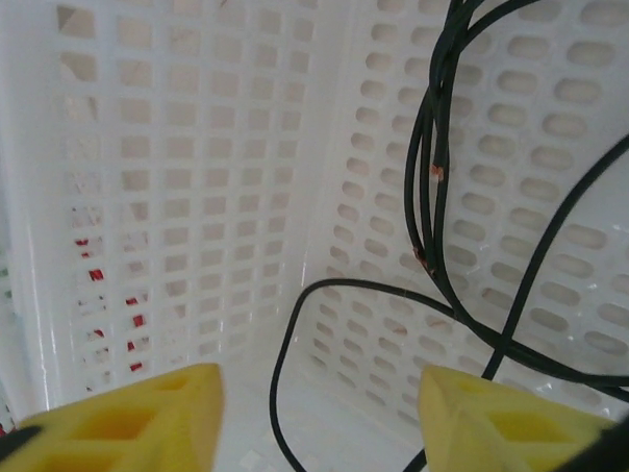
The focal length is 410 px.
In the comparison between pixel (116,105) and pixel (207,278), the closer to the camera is pixel (116,105).
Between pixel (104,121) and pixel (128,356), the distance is 8.5cm.
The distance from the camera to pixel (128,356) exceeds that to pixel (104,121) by 3.3cm.
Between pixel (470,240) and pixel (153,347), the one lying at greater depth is pixel (153,347).
